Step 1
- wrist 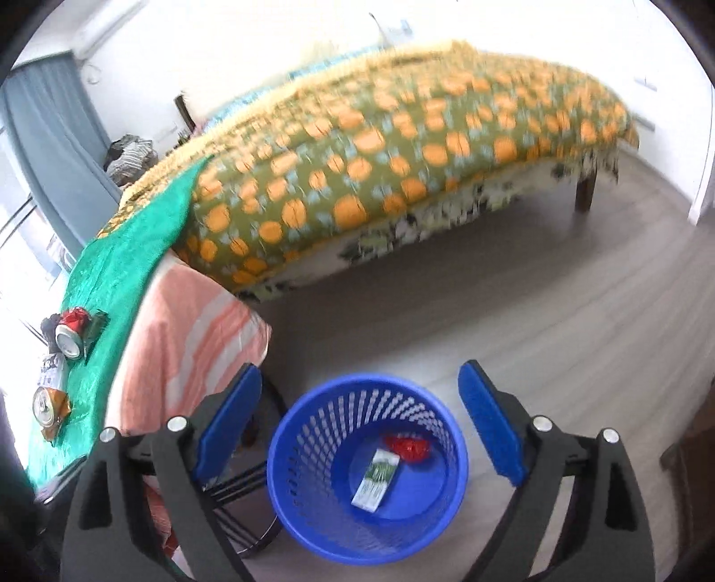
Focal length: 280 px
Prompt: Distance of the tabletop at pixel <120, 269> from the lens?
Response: 14.5 in

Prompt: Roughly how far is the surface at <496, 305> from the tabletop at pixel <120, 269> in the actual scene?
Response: 32.3 in

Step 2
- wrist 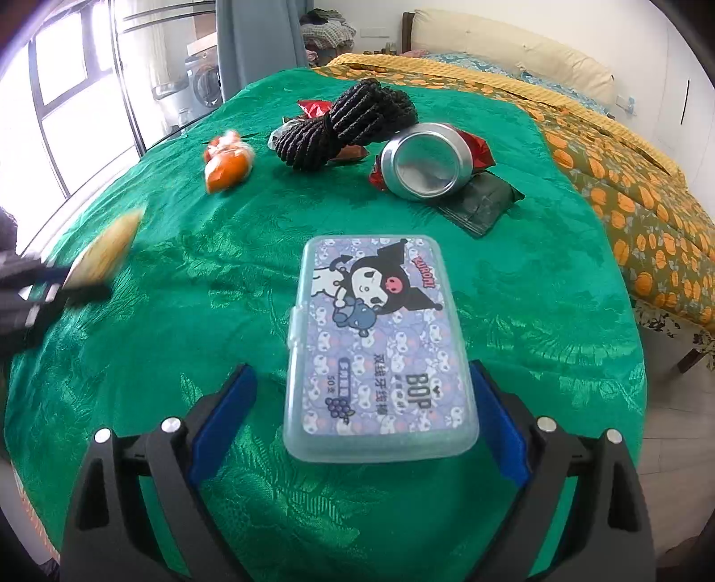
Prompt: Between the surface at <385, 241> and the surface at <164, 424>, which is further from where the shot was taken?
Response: the surface at <385, 241>

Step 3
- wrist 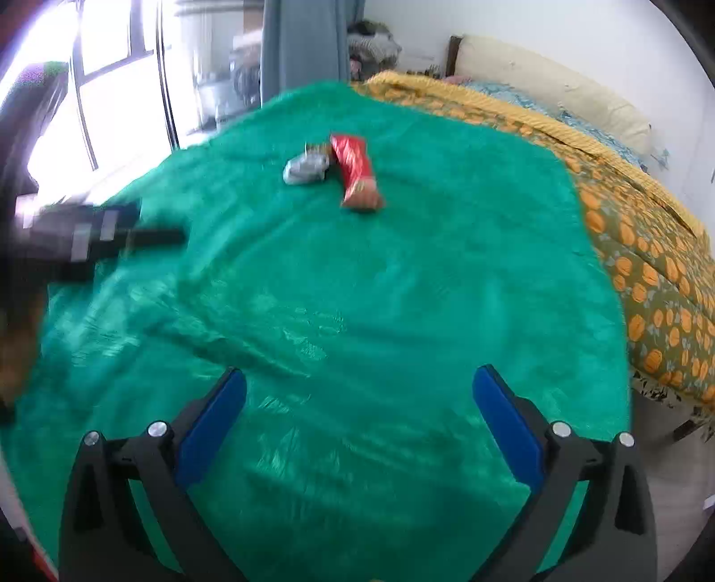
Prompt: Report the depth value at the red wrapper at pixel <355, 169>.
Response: 9.1 in

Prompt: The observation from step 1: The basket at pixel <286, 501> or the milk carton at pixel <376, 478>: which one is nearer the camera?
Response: the basket

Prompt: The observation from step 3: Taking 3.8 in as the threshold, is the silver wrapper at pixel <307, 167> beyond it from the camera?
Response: yes

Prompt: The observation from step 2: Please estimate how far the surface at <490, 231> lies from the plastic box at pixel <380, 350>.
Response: 5.4 in

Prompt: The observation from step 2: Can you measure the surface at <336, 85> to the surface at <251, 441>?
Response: 27.6 in

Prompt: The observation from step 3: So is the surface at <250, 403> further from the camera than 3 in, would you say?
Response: yes

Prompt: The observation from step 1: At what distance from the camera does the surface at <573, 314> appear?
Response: 20.5 in

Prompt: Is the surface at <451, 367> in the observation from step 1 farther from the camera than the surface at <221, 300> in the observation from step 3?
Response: yes

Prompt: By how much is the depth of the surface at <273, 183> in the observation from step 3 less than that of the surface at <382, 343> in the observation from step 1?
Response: 15.5 in

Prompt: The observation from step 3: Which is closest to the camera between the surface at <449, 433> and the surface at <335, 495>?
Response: the surface at <335, 495>

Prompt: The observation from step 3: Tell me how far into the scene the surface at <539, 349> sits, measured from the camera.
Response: 5.7 in

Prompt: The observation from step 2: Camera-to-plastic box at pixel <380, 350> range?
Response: 3.3 in

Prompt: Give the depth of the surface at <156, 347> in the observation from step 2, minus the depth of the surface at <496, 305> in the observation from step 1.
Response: -19.6 in

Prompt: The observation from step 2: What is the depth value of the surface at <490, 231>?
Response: 6.8 in

